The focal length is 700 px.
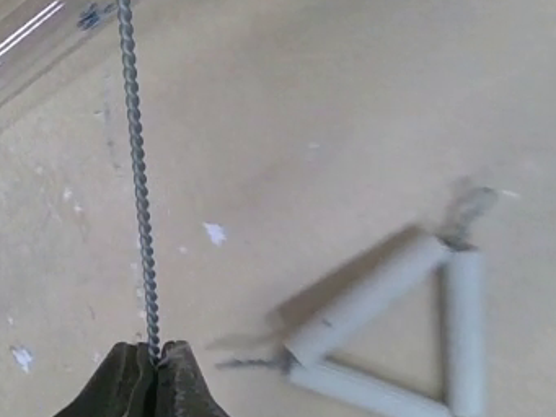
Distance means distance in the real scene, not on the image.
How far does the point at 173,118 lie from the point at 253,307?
0.205 feet

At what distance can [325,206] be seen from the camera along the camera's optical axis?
0.214 m

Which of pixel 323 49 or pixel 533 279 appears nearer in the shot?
pixel 323 49

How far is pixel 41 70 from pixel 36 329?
7.7 centimetres

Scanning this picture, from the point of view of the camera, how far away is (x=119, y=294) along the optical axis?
0.683 ft

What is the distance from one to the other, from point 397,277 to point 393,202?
0.074ft

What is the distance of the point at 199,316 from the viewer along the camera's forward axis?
8.41 inches

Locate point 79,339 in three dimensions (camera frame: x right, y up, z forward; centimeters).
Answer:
(-6.1, -4.0, 20.9)

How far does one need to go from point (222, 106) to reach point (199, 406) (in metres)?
0.117

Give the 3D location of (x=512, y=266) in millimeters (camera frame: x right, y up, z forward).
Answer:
(72, -18, 227)

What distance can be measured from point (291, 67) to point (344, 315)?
0.245 ft

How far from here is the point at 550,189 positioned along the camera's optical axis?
0.736 feet

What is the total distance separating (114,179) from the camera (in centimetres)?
20.2

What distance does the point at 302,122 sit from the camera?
0.208 m

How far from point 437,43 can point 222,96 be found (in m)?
0.064

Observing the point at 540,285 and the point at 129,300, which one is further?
the point at 540,285

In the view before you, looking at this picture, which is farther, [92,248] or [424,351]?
[424,351]

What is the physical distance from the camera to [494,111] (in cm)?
21.7

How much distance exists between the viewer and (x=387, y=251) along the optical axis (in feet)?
0.720

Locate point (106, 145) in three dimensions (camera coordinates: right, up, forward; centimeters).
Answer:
(-5.0, 1.8, 19.9)

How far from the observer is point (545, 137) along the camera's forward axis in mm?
221
